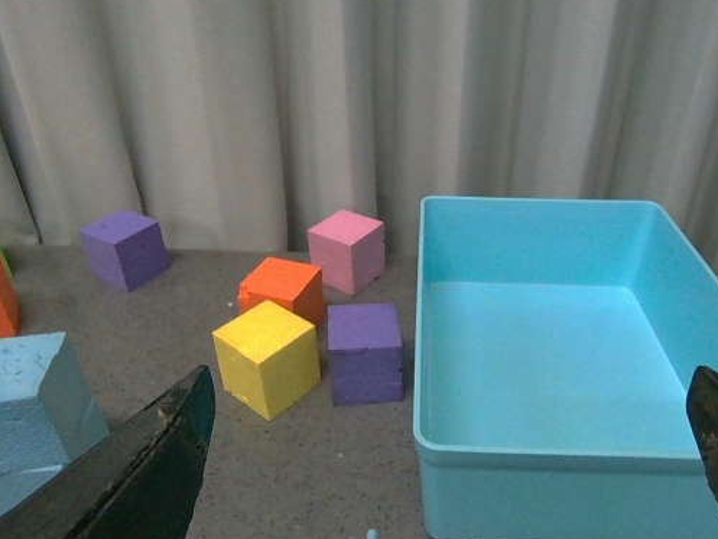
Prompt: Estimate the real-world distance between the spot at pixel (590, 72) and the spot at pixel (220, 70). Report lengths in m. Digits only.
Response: 0.376

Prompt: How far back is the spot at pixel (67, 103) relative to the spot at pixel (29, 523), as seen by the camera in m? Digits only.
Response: 0.537

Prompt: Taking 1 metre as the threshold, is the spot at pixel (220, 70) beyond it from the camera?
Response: No.

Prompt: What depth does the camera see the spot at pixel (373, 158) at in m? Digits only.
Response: 0.650

